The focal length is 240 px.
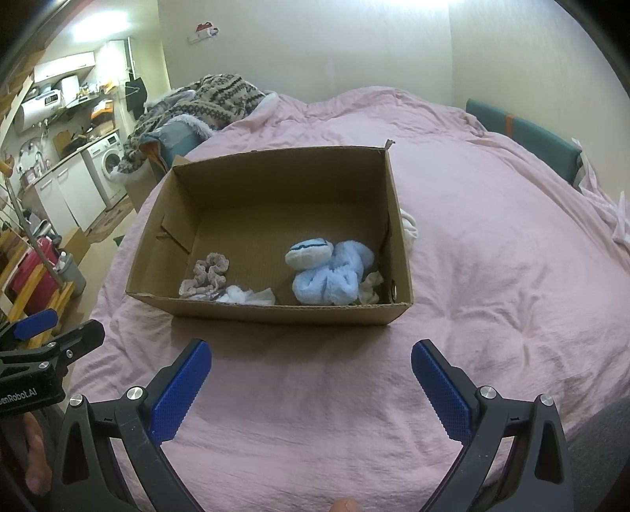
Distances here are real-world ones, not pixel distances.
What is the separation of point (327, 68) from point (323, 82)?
0.115 m

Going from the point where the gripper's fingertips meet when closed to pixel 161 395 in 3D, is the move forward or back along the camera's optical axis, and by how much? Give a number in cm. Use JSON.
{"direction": "back", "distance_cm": 6.7}

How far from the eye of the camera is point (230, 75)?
85.0cm

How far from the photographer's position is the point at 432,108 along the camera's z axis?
0.979 m

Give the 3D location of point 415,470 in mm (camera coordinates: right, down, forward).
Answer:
(79, 152, 128)

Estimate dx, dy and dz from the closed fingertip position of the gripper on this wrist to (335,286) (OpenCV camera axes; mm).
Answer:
(19, -25, 89)

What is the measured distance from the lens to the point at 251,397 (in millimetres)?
204

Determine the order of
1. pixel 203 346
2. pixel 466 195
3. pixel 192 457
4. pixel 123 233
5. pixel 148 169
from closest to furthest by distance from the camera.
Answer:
pixel 203 346 < pixel 192 457 < pixel 466 195 < pixel 148 169 < pixel 123 233

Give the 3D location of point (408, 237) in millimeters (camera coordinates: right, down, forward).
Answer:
(132, -49, 316)

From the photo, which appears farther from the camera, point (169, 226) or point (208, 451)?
point (169, 226)

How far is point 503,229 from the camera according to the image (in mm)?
338

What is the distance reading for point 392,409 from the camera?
17.6 centimetres

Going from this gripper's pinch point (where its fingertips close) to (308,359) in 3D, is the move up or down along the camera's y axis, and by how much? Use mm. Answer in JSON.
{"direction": "down", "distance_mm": 49}

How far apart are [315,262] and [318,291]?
1.10 inches

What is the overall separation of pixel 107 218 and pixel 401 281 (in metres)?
2.839

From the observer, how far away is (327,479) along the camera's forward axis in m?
0.133

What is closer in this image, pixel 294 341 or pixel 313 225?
pixel 294 341

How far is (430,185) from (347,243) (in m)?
0.352

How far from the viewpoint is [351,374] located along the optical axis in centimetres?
21.0

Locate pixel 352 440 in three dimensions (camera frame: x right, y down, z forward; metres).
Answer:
(0.032, 0.137, 0.162)

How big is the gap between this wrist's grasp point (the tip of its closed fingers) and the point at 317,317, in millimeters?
86

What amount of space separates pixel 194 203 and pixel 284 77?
1520 mm

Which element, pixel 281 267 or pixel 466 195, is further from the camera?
pixel 466 195

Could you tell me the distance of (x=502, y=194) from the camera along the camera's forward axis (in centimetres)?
44.3

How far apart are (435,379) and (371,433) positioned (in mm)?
125

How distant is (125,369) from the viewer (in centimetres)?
22.1

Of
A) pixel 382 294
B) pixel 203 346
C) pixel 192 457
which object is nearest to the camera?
pixel 203 346
